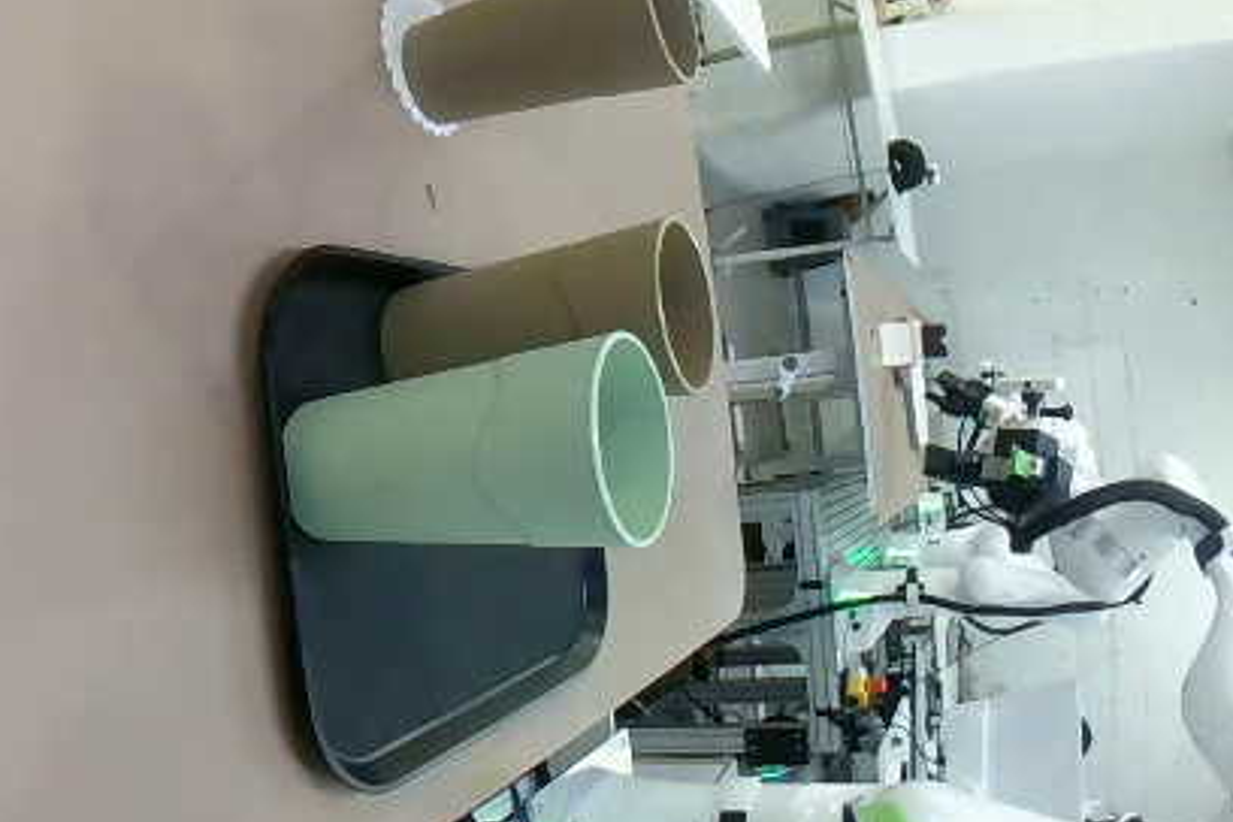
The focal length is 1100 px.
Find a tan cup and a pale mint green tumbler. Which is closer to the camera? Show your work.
Tan cup: at (602, 25), depth ≈ 54.4 cm
Pale mint green tumbler: at (536, 448), depth ≈ 40.9 cm
Comparison: 40.9 < 54.4
Answer: pale mint green tumbler
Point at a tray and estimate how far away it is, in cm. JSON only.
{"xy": [421, 645], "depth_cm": 57.2}
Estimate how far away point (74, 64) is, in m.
0.389
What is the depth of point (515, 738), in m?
0.652
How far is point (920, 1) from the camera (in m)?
4.368
